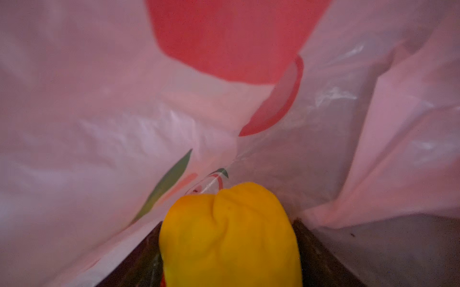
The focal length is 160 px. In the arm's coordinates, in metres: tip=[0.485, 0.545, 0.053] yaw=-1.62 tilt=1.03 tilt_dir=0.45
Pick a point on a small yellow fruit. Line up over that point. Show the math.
Small yellow fruit: pixel (229, 242)
Where the gripper would land: (225, 231)
Offset right in the image ~ 0.018 m
Offset up in the image ~ -0.001 m
Image right, in the arm's axes = (cos(yaw), sin(yaw)) = (cos(-1.62), sin(-1.62)) = (-0.049, -0.999)
Image up, in the arm's axes = (-sin(yaw), cos(yaw)) = (0.999, -0.049)
Move = offset right * image right + offset up * image up = 0.018 * (-0.049, -0.999) + (-0.001) * (0.999, -0.049) = (-0.002, -0.018) m
Target = tip + move = (0.485, 0.545) + (-0.002, -0.018) = (0.483, 0.527) m
Length of the move = sqrt((-0.002)**2 + (-0.018)**2) = 0.018 m
Lined up before the move (within 0.02 m)? 0.018 < 0.02, so yes
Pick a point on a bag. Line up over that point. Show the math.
Bag: pixel (363, 170)
Where the gripper would land: (225, 231)
Offset right in the image ~ 0.072 m
Offset up in the image ~ 0.029 m
Image right, in the arm's axes = (cos(yaw), sin(yaw)) = (cos(-1.62), sin(-1.62)) = (-0.049, -0.999)
Image up, in the arm's axes = (-sin(yaw), cos(yaw)) = (0.999, -0.049)
Move = offset right * image right + offset up * image up = 0.072 * (-0.049, -0.999) + 0.029 * (0.999, -0.049) = (0.025, -0.073) m
Target = tip + move = (0.485, 0.545) + (0.025, -0.073) = (0.510, 0.472) m
Length of the move = sqrt(0.025**2 + (-0.073)**2) = 0.077 m
Lined up before the move (within 0.02 m)? 0.077 >= 0.02, so no
